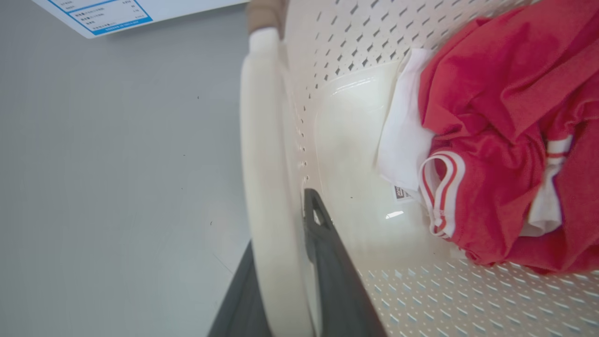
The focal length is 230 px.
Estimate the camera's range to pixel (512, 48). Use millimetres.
about 146 mm

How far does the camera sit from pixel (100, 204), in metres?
about 0.21 m

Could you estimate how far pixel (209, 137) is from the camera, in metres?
about 0.21 m

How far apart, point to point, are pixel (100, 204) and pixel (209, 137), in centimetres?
about 12 cm

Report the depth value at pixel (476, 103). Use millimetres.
about 171 mm

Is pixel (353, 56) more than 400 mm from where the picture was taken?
no

